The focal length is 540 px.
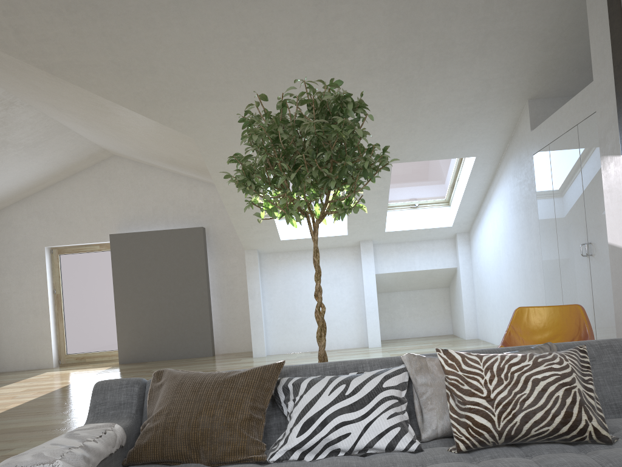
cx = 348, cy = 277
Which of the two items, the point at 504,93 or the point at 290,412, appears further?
the point at 504,93

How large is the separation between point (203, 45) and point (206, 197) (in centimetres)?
505

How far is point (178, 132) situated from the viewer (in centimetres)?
586

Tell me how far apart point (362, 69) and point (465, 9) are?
3.53 feet

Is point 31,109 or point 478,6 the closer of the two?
point 478,6

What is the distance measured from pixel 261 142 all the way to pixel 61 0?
2895 millimetres

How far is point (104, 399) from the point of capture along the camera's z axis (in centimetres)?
218

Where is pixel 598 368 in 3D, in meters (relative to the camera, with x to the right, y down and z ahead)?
(1.02, 0.37, 2.19)

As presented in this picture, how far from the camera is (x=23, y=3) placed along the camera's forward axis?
4.26 metres

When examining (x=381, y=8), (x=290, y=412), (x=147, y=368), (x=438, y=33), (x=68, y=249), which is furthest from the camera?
(x=68, y=249)

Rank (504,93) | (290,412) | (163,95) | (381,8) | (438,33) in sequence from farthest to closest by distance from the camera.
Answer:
1. (504,93)
2. (163,95)
3. (438,33)
4. (381,8)
5. (290,412)

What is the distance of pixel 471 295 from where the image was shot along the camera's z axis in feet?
28.4

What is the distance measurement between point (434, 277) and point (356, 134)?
686 centimetres

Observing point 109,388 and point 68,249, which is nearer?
point 109,388

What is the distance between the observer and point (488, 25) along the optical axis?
15.9 ft

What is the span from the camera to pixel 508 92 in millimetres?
5678

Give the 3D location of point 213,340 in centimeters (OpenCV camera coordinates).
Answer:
(-236, 108, 943)

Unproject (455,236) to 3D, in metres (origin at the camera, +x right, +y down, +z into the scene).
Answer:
(1.75, -0.68, 8.76)

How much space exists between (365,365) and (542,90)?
15.2ft

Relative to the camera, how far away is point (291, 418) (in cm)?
196

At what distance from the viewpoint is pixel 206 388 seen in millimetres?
2018

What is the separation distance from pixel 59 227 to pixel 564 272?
27.8ft

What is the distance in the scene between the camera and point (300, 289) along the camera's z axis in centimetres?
878
